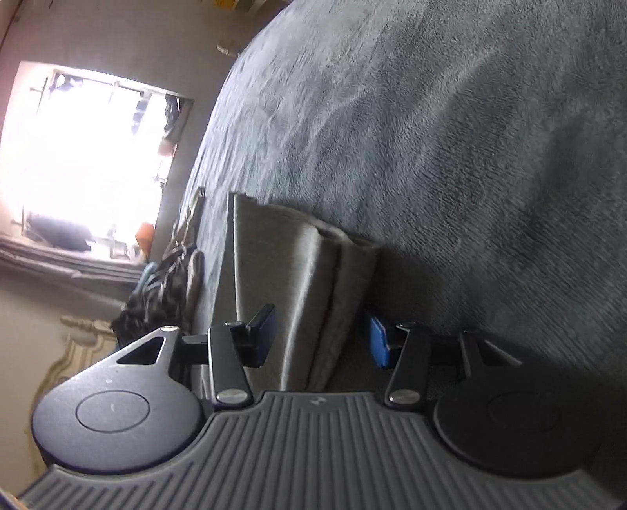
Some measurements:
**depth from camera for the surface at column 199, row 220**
73.2 cm

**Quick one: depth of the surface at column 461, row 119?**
11.3 cm

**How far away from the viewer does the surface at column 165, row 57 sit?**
159.4 cm

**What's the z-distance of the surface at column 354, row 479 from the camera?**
3.6 cm

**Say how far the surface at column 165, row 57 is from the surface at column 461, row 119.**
230.5 cm

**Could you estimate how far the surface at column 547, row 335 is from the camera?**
6.8 cm

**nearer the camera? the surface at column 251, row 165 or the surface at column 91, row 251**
the surface at column 251, row 165

